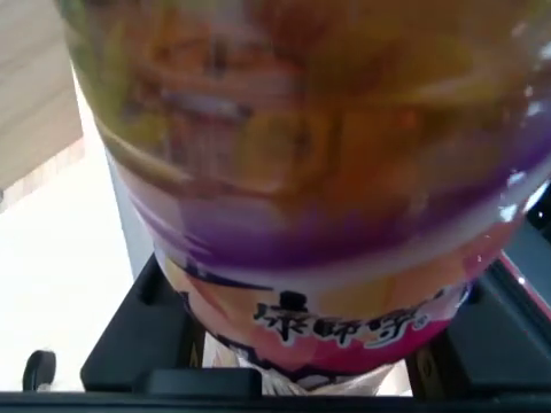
### What depth does the camera see the spot at pixel (51, 306) at?
0.260 m

### The spot at pixel (55, 131) is how far from the camera?
1.085 m

### From the camera, how far is the spot at pixel (77, 340)?
0.239 m

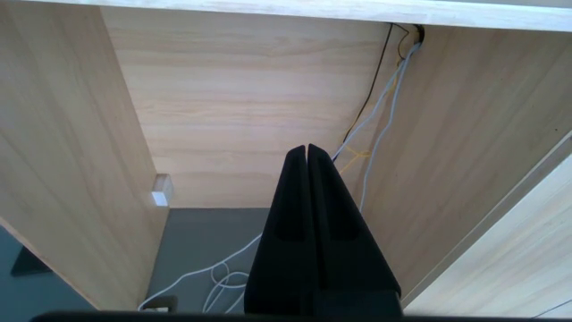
### What depth does the camera see the spot at pixel (242, 121) at?
0.859 m

### The spot at pixel (231, 147) is how far from the camera?
0.929 m

### From the camera, how far is the spot at pixel (189, 125)?
0.859 m

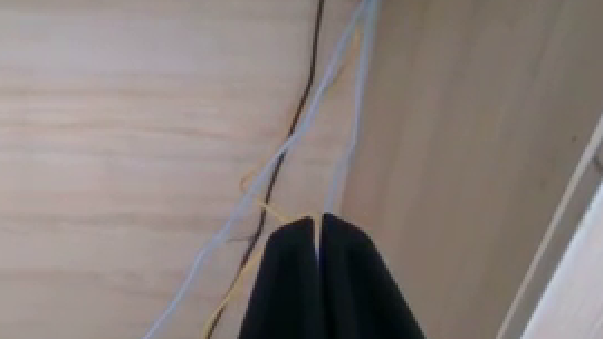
### What depth does the camera see the spot at pixel (496, 45) at?
0.483 m

### The spot at pixel (170, 7) is how far from the camera?
0.776 m

### From the camera, how far is the spot at pixel (182, 291)?
1.029 m

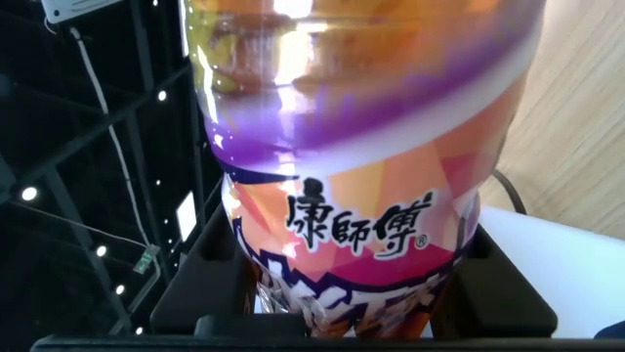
### What depth does the camera see the spot at pixel (254, 320) at?
0.066 m

### The spot at pixel (532, 245) is how far from the camera?
0.123 m

### From the camera, how far is the spot at pixel (575, 318)?
0.107 m

